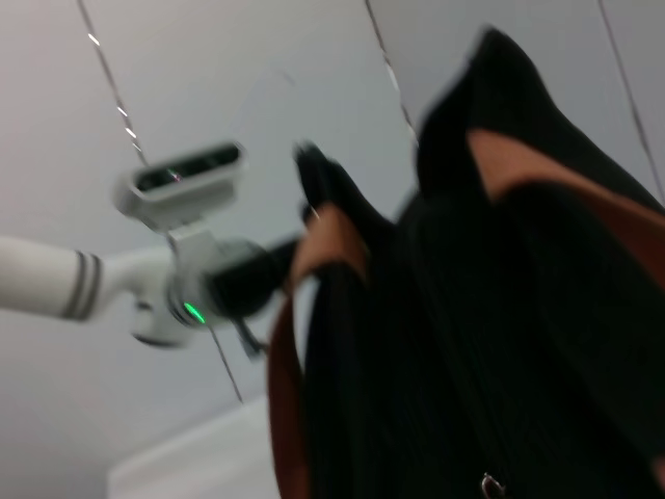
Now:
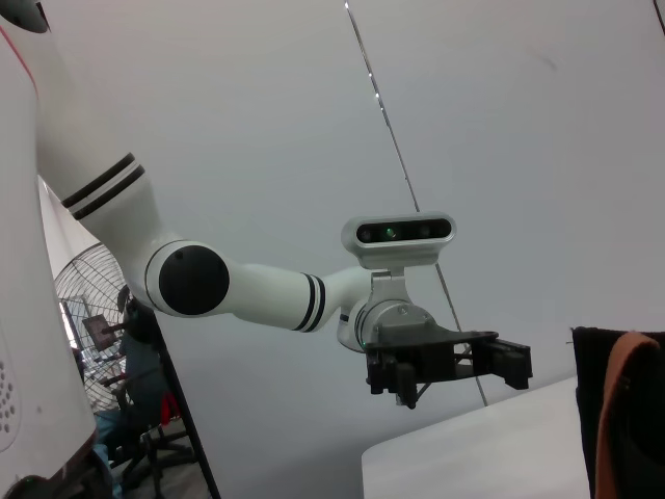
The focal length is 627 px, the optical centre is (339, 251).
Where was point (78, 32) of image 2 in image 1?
out of view
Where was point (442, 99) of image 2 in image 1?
[167, 81]
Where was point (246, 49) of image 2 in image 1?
out of view
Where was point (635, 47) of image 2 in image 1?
[344, 43]
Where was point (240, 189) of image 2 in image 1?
out of view
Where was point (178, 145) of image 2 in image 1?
out of view
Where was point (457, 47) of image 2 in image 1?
[179, 30]
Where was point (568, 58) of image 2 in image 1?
[287, 50]
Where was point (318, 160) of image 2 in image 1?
[30, 141]
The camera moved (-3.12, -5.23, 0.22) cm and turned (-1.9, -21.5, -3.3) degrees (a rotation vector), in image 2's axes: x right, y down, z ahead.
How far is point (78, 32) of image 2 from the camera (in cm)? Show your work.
Same point in image 1: out of view, so can't triangulate
Depth ≈ 86.6 cm
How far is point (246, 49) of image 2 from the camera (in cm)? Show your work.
Same point in image 1: out of view, so can't triangulate
Depth ≈ 86.7 cm
